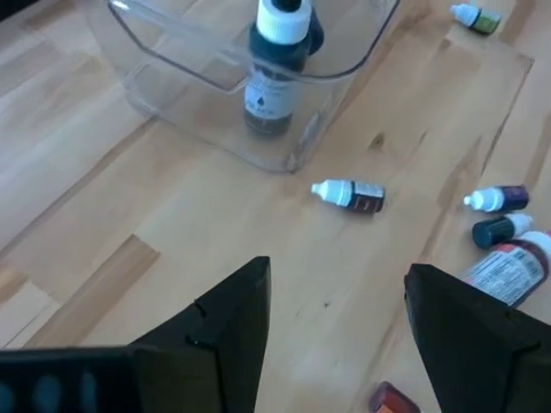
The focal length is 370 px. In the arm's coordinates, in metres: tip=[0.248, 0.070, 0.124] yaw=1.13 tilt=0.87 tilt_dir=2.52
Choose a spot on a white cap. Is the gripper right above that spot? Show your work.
White cap: pixel (284, 24)
Going straight down, the gripper lands at: (282, 344)
Offset right in the picture ≈ -0.019 m
Offset up in the picture ≈ 0.139 m
Picture right, in the arm's axes = (cos(yaw), sin(yaw)) = (cos(1.13), sin(1.13)) = (0.427, 0.904)
Picture up, in the arm's axes = (-sin(yaw), cos(yaw)) = (-0.904, 0.427)
Move = offset right × picture right + offset up × picture up = -0.019 × (0.427, 0.904) + 0.139 × (-0.904, 0.427) = (-0.134, 0.042) m
Goal = tip + move = (0.248, 0.070) + (-0.134, 0.042) = (0.114, 0.112) m
Length of the move = √((-0.134)² + 0.042²) = 0.140 m
Lined up (within 0.02 m)? 0.140 ≥ 0.02, so no
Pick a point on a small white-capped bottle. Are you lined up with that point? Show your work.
Small white-capped bottle: pixel (350, 195)
Going straight down, the gripper lands at: (282, 344)
Offset right in the picture ≈ 0.039 m
Offset up in the picture ≈ 0.093 m
Picture right, in the arm's axes = (cos(yaw), sin(yaw)) = (cos(1.13), sin(1.13)) = (0.427, 0.904)
Picture up, in the arm's axes = (-sin(yaw), cos(yaw)) = (-0.904, 0.427)
Move = offset right × picture right + offset up × picture up = 0.039 × (0.427, 0.904) + 0.093 × (-0.904, 0.427) = (-0.067, 0.075) m
Goal = tip + move = (0.248, 0.070) + (-0.067, 0.075) = (0.181, 0.145) m
Length of the move = √((-0.067)² + 0.075²) = 0.101 m
Lined up (within 0.02 m)? 0.101 ≥ 0.02, so no
